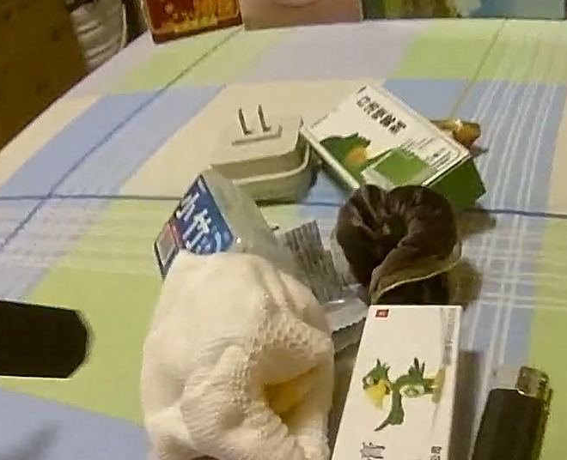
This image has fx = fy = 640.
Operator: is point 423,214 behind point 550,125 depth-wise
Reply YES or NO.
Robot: NO.
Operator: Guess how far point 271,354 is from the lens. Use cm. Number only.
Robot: 21.1
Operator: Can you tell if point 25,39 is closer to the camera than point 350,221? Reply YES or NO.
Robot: NO.
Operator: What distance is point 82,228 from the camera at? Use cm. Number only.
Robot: 42.4
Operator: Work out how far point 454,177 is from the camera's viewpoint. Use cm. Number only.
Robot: 31.1
